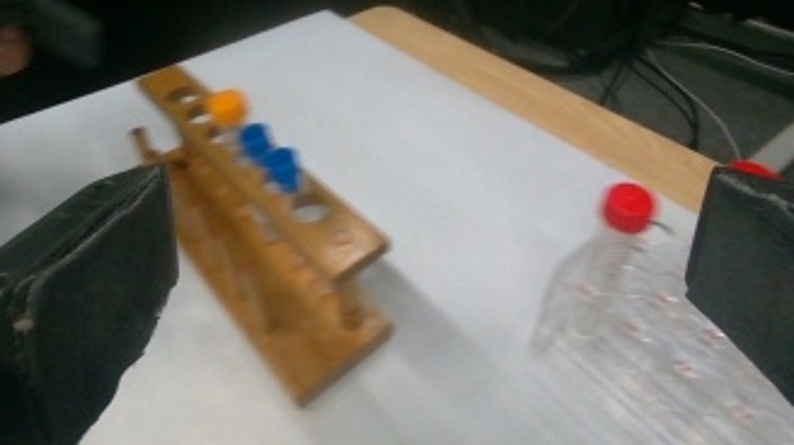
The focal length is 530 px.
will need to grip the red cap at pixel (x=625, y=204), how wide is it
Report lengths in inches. About 0.8 in.
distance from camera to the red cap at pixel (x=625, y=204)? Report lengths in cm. About 21.6 cm.
